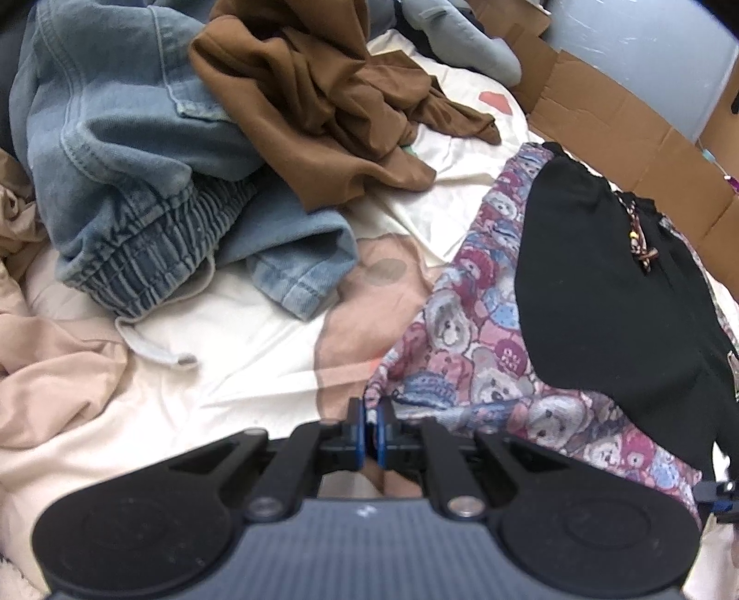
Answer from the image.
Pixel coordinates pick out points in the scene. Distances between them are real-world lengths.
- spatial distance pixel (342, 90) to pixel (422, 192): 0.13 m
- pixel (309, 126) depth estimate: 0.20 m
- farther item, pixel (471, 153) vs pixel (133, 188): pixel (471, 153)
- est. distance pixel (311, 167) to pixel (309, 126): 0.05 m
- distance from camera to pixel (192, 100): 0.14 m
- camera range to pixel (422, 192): 0.29 m
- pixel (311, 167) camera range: 0.18 m
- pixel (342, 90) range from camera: 0.19 m
